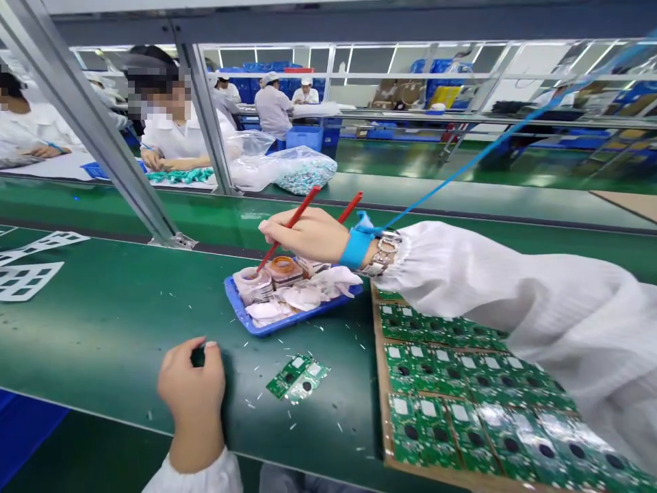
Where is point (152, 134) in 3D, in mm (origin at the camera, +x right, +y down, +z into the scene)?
(-854, -729, 916)

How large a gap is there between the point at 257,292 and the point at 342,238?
19.9cm

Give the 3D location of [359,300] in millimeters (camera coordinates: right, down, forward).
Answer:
(56, 135, 430)

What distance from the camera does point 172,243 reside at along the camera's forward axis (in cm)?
45.5

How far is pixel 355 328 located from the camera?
14.82 inches

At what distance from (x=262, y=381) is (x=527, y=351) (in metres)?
0.292

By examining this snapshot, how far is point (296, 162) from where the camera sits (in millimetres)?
727

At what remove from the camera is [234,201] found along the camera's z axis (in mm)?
733

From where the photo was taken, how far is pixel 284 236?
0.205 m

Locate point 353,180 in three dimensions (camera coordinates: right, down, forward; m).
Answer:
(0.322, -1.178, 3.055)

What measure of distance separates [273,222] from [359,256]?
0.097 metres

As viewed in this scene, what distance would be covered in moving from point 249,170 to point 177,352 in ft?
2.424

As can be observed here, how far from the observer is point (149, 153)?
79.2cm

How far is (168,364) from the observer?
9.20 inches

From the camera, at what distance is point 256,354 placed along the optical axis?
31.1 centimetres

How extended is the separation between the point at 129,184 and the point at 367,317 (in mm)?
522

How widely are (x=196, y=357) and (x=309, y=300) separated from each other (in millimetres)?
176

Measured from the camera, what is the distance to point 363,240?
20.8cm
